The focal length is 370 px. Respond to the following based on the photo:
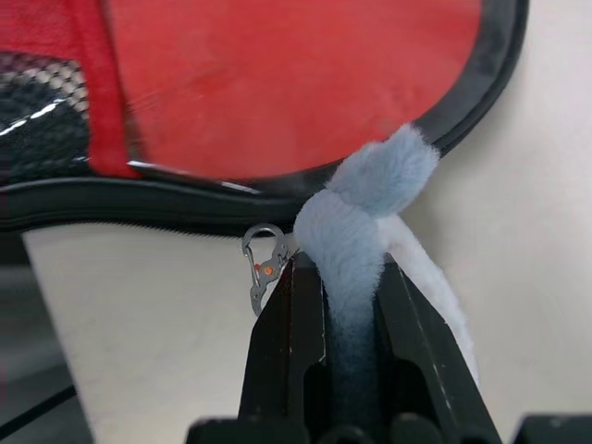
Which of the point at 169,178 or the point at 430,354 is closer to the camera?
the point at 430,354

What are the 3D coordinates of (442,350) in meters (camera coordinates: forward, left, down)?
(0.063, -0.026, 0.022)

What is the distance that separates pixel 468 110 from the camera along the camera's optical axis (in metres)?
0.15

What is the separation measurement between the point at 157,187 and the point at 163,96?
3.7 cm

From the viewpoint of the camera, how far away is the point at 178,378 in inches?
5.82

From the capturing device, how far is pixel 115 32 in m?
0.14

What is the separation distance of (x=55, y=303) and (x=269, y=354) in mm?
126

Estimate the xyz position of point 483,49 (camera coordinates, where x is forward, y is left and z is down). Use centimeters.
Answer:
(15.4, -8.1, -7.4)

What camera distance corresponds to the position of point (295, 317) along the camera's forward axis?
66 millimetres

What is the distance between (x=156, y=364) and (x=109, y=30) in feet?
0.45

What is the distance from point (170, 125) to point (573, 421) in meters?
0.14

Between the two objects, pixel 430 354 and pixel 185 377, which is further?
pixel 185 377

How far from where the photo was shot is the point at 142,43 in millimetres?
145

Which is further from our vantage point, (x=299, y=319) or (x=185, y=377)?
(x=185, y=377)

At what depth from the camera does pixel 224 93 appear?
0.15 m

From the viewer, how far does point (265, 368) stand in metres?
0.06

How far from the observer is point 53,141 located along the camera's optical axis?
14.1 cm

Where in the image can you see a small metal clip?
(264, 267)
